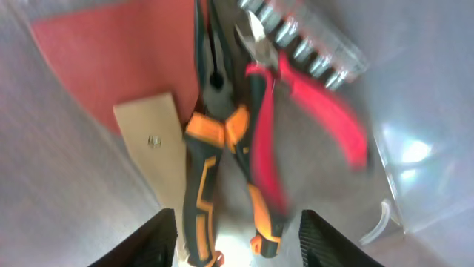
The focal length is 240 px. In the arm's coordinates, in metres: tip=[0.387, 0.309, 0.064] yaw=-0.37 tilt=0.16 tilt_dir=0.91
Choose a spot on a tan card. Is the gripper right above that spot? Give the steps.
Tan card: at (159, 141)
Spot straight below the gripper: (230, 154)
Offset right in the image ≈ -0.041 m
Offset up in the image ≈ 0.017 m
Image right, in the arm's axes = (cos(yaw), sin(yaw)) = (cos(-0.37), sin(-0.37)) = (0.932, -0.362)
Image up, in the arm's axes = (-sin(yaw), cos(yaw)) = (0.362, 0.932)
Move = offset right × image right + offset up × image up = -0.041 × (0.932, -0.362) + 0.017 × (0.362, 0.932) = (-0.032, 0.031) m
Goal = tip + move = (0.387, 0.309) + (-0.032, 0.031) = (0.355, 0.340) m
Distance to move = √((-0.032)² + 0.031²) = 0.045 m
Lined up (within 0.02 m)? 0.045 ≥ 0.02, so no
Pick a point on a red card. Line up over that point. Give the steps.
Red card: at (111, 67)
Spot straight below the gripper: (230, 154)
Offset right in the image ≈ -0.068 m
Offset up in the image ≈ 0.058 m
Image right, in the arm's axes = (cos(yaw), sin(yaw)) = (cos(-0.37), sin(-0.37)) = (0.932, -0.362)
Image up, in the arm's axes = (-sin(yaw), cos(yaw)) = (0.362, 0.932)
Move = offset right × image right + offset up × image up = -0.068 × (0.932, -0.362) + 0.058 × (0.362, 0.932) = (-0.042, 0.079) m
Goal = tip + move = (0.387, 0.309) + (-0.042, 0.079) = (0.345, 0.388) m
Distance to move = √((-0.042)² + 0.079²) = 0.089 m
Already lined up (within 0.02 m)? 0.089 ≥ 0.02, so no
